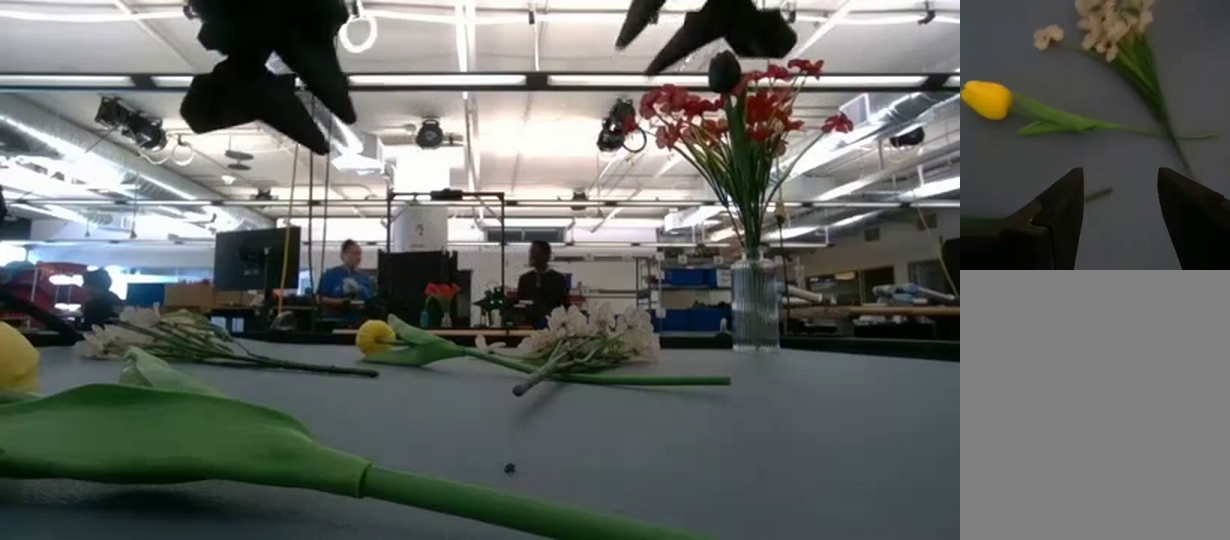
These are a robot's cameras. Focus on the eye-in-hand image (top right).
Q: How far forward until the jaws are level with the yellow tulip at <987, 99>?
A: 12.2 centimeters.
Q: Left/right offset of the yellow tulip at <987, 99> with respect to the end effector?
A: 11.3 centimeters left.
